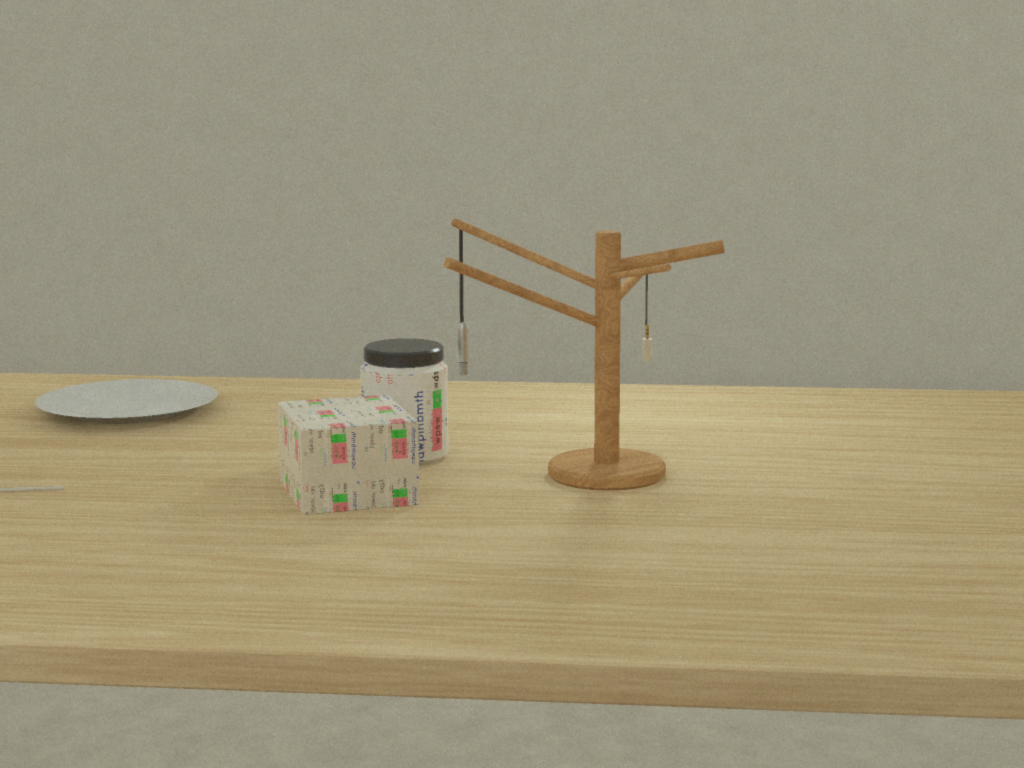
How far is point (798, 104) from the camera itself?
511.1 centimetres

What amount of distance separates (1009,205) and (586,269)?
1225 mm

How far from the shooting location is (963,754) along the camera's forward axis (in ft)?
8.92

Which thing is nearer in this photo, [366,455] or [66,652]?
[66,652]

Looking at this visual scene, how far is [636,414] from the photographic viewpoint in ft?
6.24

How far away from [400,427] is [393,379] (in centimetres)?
13.3

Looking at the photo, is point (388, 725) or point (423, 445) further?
point (388, 725)

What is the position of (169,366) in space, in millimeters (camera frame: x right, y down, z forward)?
(-1029, -53, 5385)

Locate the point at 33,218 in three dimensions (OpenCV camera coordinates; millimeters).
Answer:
(-1419, -491, 5315)

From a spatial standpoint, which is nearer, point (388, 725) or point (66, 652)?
point (66, 652)

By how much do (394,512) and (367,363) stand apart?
0.664 ft

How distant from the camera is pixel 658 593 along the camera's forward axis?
1327 mm

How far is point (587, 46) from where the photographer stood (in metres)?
5.11

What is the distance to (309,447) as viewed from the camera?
152.3 cm

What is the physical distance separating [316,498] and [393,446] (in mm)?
79

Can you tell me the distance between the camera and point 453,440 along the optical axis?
1792mm

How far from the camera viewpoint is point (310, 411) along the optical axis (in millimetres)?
1585
